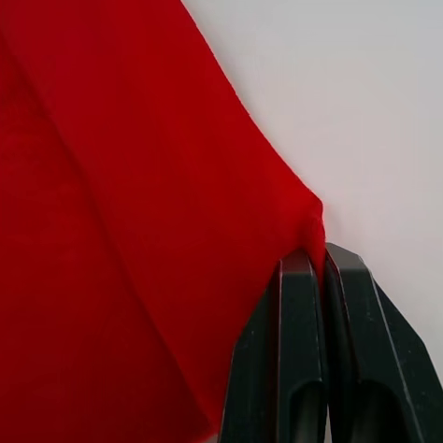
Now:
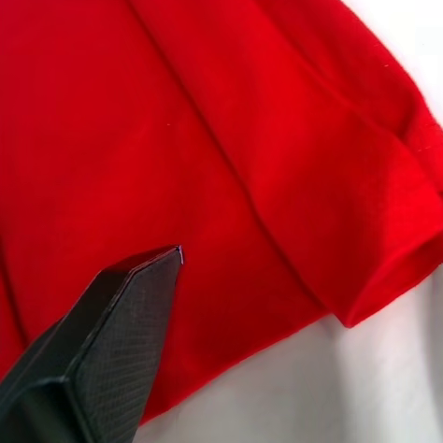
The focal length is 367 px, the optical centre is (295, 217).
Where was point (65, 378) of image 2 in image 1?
on the gripper
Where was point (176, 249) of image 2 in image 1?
on the gripper
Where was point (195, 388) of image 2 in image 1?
out of view
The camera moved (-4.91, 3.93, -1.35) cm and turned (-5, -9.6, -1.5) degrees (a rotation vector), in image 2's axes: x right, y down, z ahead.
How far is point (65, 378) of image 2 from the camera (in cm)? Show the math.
In image 1: it moves with the camera, so can't triangulate
Estimated depth: about 5.3 cm
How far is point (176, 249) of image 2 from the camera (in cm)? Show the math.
In image 1: it moves with the camera, so can't triangulate
Estimated depth: about 9.8 cm
